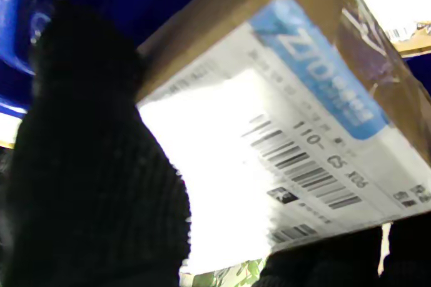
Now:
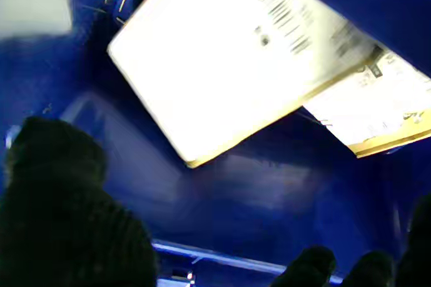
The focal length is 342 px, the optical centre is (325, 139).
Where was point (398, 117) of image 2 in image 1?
[412, 27]
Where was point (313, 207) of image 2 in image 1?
hidden
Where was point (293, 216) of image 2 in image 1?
hidden
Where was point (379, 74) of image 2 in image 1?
out of view
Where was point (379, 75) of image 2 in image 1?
out of view
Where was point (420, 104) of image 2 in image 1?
out of view
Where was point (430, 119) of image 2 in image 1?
out of view
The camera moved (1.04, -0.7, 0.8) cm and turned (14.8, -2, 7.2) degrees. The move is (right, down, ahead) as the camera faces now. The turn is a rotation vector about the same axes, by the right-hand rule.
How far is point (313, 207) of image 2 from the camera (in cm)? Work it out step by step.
Same point in image 1: hidden, so can't triangulate
Estimated depth ~ 25.5 cm
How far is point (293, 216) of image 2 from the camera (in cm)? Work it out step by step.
Same point in image 1: hidden, so can't triangulate
Estimated depth ~ 24.1 cm
